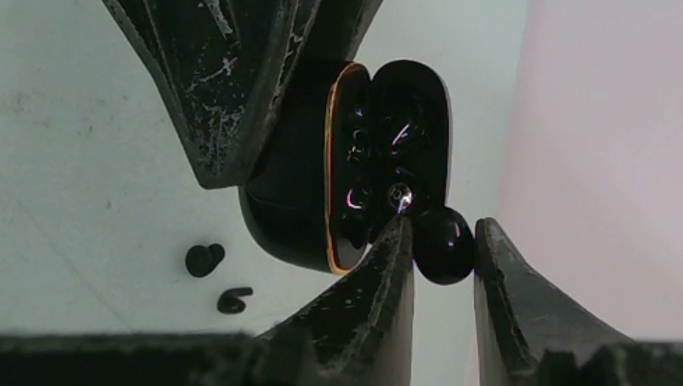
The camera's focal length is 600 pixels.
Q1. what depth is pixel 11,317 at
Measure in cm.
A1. 33 centimeters

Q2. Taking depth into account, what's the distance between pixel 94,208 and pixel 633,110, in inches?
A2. 25 inches

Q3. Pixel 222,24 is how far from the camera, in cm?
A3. 13 centimeters

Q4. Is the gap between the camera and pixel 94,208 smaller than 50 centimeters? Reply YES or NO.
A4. YES

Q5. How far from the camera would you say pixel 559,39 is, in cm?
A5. 79 centimeters

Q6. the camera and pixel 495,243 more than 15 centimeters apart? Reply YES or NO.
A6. NO

